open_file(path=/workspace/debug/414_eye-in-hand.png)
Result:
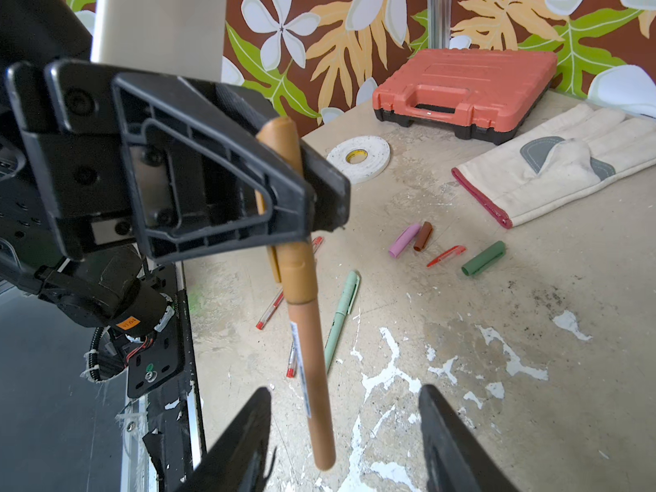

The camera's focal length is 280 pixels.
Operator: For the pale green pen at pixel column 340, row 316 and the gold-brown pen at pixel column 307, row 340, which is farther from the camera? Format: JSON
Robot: {"answer": "pale green pen"}
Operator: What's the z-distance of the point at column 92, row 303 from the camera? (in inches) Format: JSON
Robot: {"answer_in": 12.7}
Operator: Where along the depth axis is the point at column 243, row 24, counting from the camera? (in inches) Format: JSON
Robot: {"answer_in": 19.8}
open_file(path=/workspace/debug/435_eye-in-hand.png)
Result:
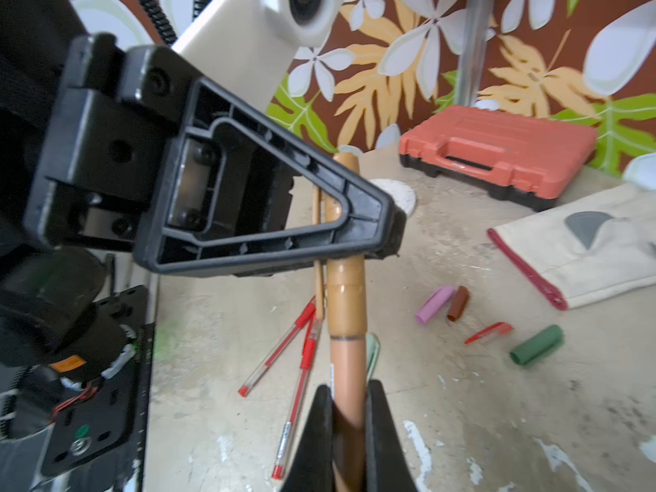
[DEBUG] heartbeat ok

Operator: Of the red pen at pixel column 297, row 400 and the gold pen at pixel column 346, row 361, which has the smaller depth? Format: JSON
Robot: {"answer": "gold pen"}
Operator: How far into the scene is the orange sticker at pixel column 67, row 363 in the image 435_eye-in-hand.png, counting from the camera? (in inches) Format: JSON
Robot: {"answer_in": 11.0}
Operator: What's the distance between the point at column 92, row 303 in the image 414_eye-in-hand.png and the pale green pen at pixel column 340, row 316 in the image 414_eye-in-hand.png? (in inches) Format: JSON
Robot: {"answer_in": 11.0}
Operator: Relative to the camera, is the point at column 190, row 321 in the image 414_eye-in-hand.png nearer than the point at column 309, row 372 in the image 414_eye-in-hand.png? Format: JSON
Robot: {"answer": false}
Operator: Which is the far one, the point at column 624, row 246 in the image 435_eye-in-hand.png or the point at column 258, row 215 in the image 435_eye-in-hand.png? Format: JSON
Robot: {"answer": "point at column 624, row 246 in the image 435_eye-in-hand.png"}
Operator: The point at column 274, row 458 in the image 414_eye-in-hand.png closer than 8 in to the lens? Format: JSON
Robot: {"answer": false}
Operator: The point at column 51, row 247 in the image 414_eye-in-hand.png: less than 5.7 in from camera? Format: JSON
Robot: {"answer": false}
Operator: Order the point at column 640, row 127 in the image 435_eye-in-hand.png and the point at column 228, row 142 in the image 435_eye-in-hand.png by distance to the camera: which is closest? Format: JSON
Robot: {"answer": "point at column 228, row 142 in the image 435_eye-in-hand.png"}
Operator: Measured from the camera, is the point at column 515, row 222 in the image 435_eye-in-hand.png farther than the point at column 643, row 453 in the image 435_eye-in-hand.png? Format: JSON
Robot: {"answer": true}
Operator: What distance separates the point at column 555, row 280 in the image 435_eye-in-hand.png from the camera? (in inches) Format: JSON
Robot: {"answer_in": 11.4}
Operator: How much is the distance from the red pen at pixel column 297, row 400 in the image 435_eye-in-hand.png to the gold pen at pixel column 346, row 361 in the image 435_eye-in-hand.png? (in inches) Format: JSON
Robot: {"answer_in": 8.1}
